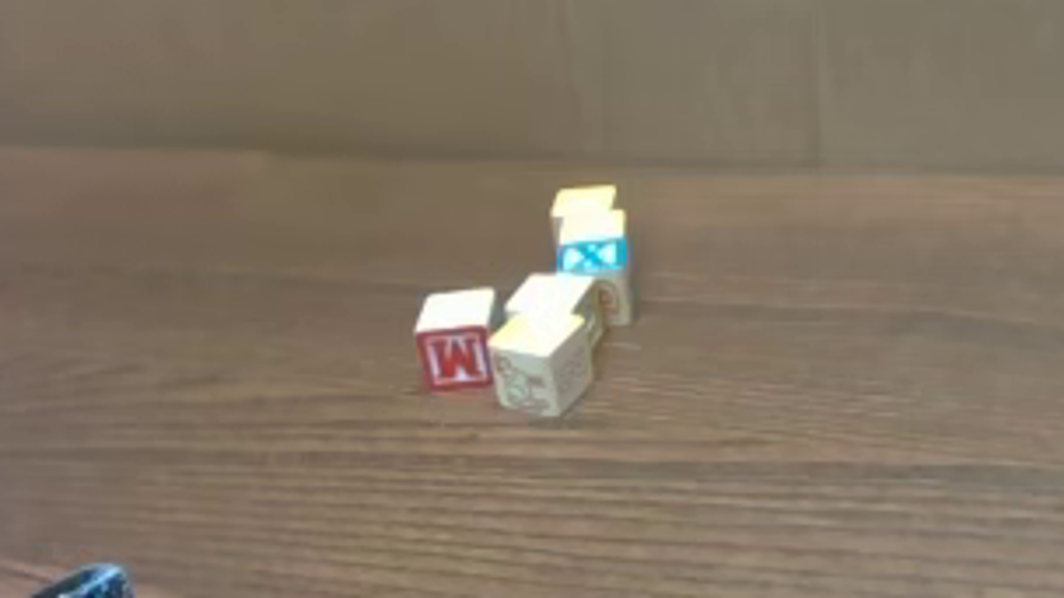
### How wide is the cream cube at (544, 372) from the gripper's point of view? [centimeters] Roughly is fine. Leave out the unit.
4

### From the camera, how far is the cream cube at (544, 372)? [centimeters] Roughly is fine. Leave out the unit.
44

